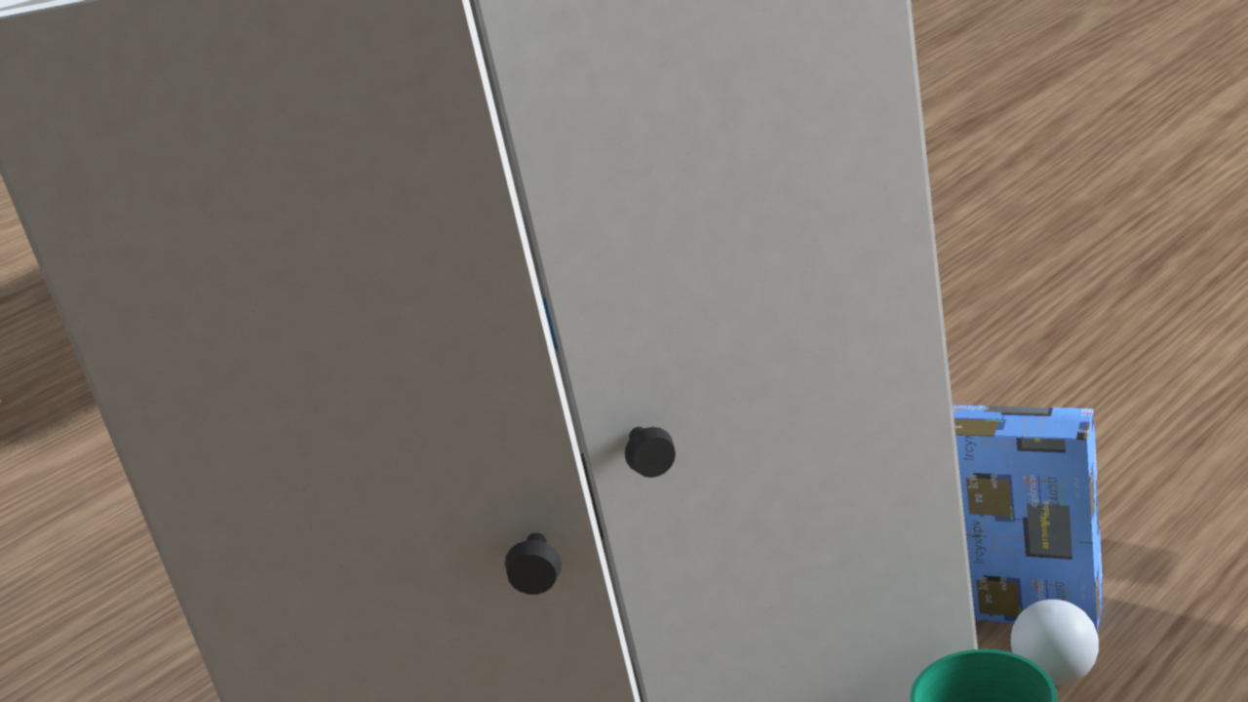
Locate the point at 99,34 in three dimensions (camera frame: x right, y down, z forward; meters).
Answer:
(-0.220, -0.133, 0.610)

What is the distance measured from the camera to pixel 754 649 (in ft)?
2.894

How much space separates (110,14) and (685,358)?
0.339 m

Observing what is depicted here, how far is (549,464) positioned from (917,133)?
0.269m

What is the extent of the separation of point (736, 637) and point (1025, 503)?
248mm

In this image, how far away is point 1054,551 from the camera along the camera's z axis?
3.296ft

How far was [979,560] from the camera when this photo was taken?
1032 millimetres

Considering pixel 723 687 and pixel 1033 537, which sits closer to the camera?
pixel 723 687

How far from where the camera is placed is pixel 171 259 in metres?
0.658

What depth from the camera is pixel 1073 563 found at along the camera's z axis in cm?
100.4

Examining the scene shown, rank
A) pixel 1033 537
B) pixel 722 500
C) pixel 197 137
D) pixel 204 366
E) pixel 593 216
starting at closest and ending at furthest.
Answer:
pixel 197 137, pixel 204 366, pixel 593 216, pixel 722 500, pixel 1033 537

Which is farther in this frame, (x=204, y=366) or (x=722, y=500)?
(x=722, y=500)

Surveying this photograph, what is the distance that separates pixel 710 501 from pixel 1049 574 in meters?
0.318

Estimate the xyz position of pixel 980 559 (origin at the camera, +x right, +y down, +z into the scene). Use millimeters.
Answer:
(252, 147, 1031)

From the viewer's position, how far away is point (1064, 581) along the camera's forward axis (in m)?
1.014

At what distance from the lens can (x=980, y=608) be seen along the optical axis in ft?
3.454

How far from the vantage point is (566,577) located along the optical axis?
2.410 ft

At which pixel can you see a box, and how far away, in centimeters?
[1030, 508], 99.5 centimeters
